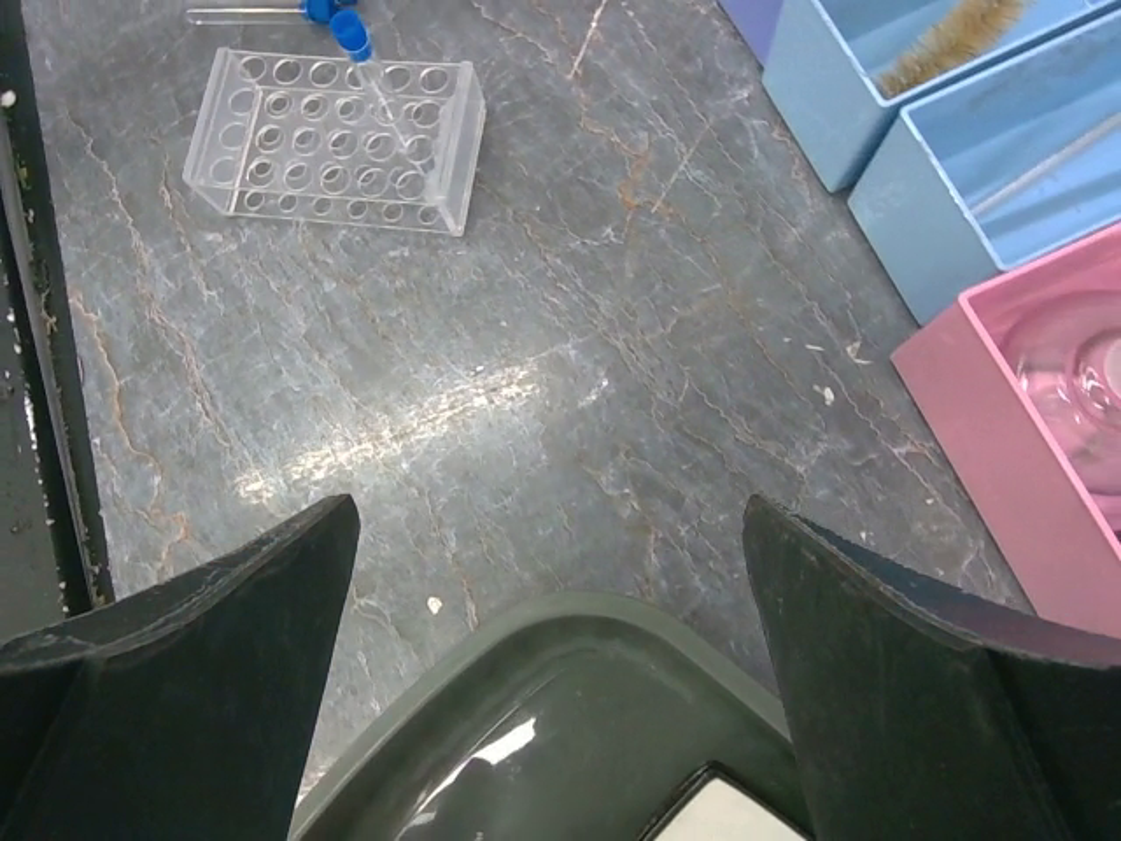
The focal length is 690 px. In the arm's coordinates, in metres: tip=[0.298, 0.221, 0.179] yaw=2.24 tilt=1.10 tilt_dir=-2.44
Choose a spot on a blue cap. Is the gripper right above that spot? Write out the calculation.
Blue cap: at (347, 27)
Where the gripper would land: (579, 554)
Offset right in the image ≈ -0.088 m
Offset up in the image ≈ 0.209 m
Image right, in the arm's axes = (cos(yaw), sin(yaw)) = (cos(2.24), sin(2.24)) = (-0.620, 0.784)
Image up, in the arm's axes = (-sin(yaw), cos(yaw)) = (-0.784, -0.620)
Move = offset right * image right + offset up * image up = -0.088 * (-0.620, 0.784) + 0.209 * (-0.784, -0.620) = (-0.109, -0.199) m
Goal = tip + move = (0.298, 0.221) + (-0.109, -0.199) = (0.189, 0.022) m
Length of the move = sqrt((-0.109)^2 + (-0.199)^2) = 0.227 m
Lined up (within 0.02 m)? 0.227 >= 0.02, so no
